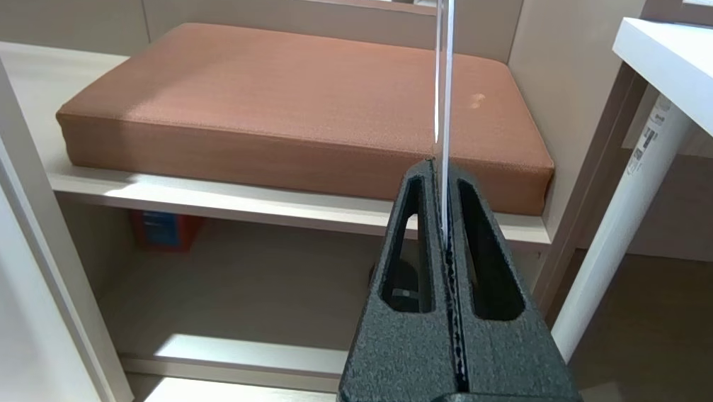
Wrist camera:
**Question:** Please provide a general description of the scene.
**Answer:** A black gripper holds a thin, transparent sheet upright in front of a pale shelving unit. A reddish-brown cushion rests on the upper shelf, while a red and blue object sits in the shadowed compartment below. Part of a white table with a cylindrical leg is visible on the right.

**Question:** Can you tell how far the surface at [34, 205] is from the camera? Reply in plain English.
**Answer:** The surface at [34, 205] has a depth from the camera of 0.547 m.

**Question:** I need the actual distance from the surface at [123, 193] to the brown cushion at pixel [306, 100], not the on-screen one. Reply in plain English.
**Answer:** In the real scene, the surface at [123, 193] and the brown cushion at pixel [306, 100] are separated by 0.281 m, point to point.

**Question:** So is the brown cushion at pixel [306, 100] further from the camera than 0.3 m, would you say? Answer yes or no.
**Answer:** yes

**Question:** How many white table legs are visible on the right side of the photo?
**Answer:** One leg.

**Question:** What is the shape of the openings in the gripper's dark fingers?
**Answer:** The openings are elongated and roughly triangular, with rounded corners.

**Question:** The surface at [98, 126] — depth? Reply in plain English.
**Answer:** The surface at [98, 126] appears at a camera distance of 0.630 m.

